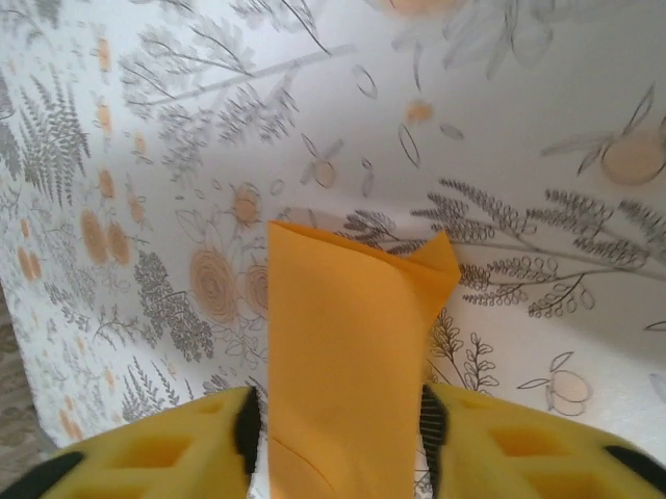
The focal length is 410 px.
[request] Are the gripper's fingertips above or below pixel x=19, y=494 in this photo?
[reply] above
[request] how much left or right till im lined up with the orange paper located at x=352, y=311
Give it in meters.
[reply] right 0.005
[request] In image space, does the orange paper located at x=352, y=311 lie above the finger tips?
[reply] yes
